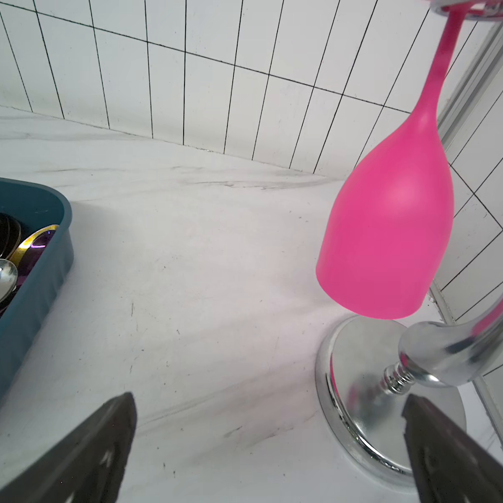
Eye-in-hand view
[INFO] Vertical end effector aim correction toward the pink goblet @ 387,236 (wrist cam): up
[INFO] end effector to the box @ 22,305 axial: 102 mm
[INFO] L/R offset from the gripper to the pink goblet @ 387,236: right: 71 mm
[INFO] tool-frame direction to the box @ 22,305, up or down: down
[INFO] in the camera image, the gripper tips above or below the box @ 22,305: below
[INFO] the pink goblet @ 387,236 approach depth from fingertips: 95 mm
